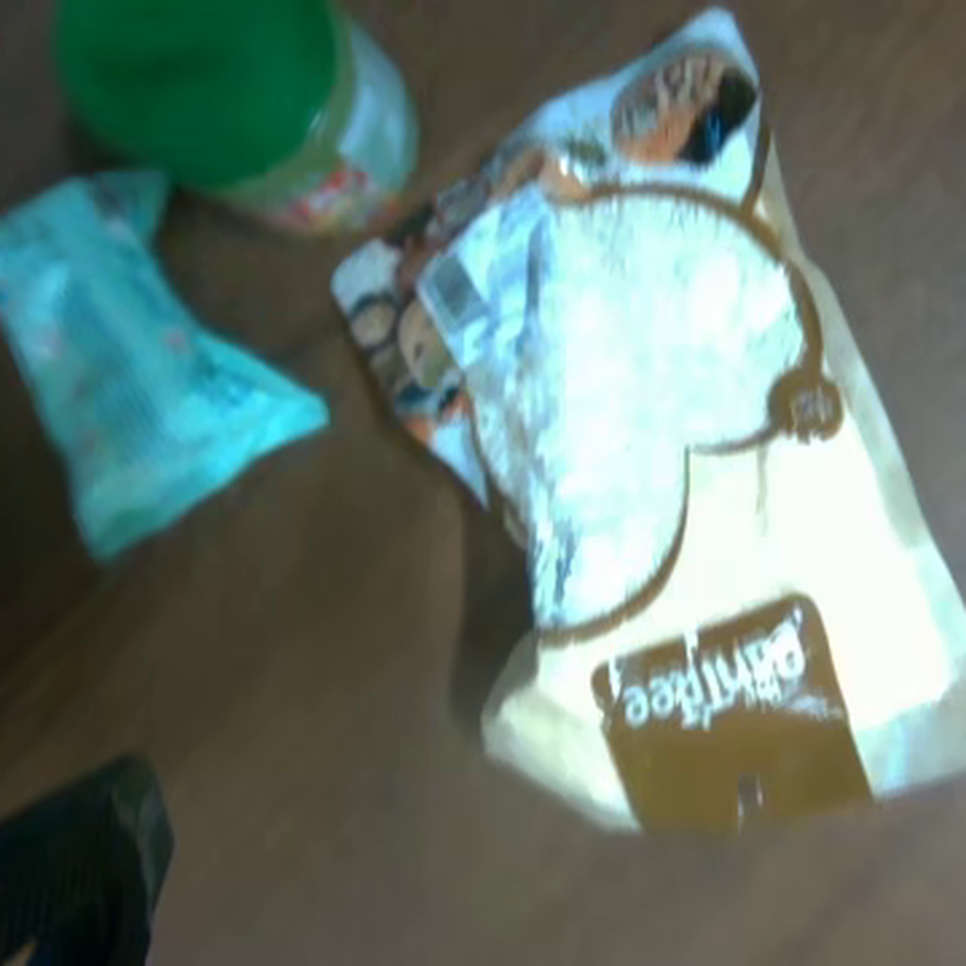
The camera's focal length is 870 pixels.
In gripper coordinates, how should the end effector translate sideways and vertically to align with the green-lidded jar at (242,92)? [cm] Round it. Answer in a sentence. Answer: The alignment correction needed for the green-lidded jar at (242,92) in the gripper's frame is 9 centimetres left and 7 centimetres up.
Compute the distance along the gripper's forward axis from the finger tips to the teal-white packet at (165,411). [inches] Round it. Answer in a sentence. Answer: For the fingertips to be even with the teal-white packet at (165,411), the arm must advance 7 inches.
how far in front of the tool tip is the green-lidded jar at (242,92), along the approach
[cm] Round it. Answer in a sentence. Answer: Only counting the approach direction, the green-lidded jar at (242,92) is forward of the fingertip plane by 16 centimetres.
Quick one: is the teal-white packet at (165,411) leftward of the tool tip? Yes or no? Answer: yes
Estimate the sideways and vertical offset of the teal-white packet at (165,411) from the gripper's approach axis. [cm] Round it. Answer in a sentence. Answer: In gripper coordinates, pointing the fingers straight at the teal-white packet at (165,411) calls for a shift of 14 centimetres left and 2 centimetres down.
